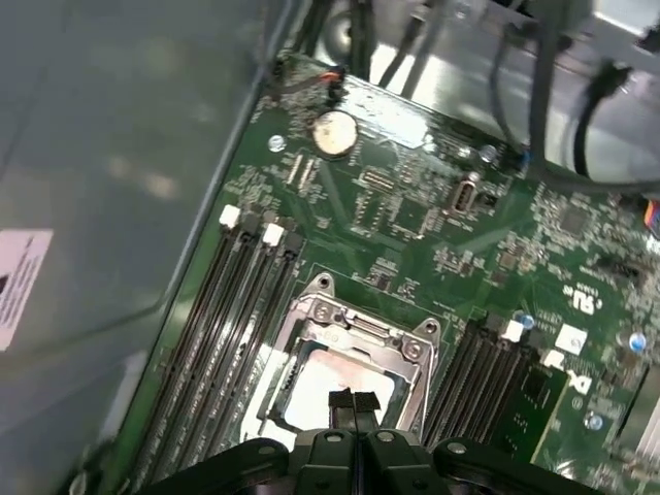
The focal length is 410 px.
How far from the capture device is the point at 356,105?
19.5 centimetres

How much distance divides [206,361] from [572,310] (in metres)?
0.18

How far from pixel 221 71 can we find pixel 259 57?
2.3cm

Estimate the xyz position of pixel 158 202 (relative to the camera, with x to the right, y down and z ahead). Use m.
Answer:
(-0.060, -0.017, 0.142)

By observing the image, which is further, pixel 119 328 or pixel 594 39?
pixel 119 328

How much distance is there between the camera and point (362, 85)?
0.20m

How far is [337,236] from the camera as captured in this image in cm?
19.7

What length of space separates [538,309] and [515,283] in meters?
0.02

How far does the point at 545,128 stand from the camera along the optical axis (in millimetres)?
155

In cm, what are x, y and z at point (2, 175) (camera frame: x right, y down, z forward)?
(-5.9, -1.4, 7.3)

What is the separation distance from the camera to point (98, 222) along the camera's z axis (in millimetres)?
111

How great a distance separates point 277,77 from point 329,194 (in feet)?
0.19

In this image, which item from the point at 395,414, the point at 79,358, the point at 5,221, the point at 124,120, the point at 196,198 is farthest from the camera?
the point at 395,414

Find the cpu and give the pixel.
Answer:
(326, 387)

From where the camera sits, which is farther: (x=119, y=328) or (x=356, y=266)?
(x=356, y=266)

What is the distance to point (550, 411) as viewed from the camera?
16.8 centimetres

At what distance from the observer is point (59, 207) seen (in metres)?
0.09

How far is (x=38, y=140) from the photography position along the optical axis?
77 mm
